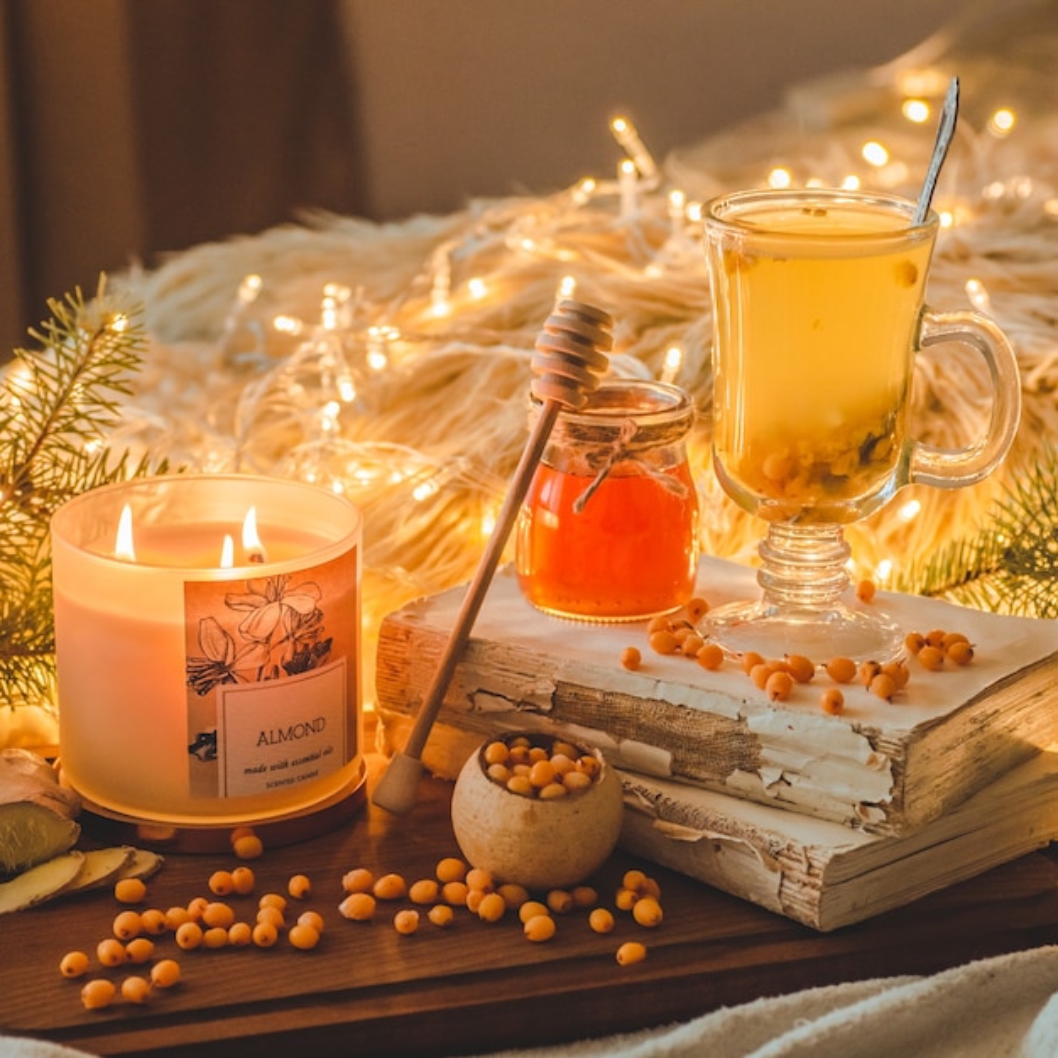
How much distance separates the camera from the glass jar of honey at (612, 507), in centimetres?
82.7 cm
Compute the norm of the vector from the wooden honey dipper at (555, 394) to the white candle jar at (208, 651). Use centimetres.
13.7 cm
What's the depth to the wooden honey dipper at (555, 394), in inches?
31.5 in
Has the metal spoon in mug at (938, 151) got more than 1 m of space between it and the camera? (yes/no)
no
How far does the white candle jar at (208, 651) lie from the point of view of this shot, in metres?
0.768 m
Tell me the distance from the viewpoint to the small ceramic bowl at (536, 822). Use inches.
29.5 in
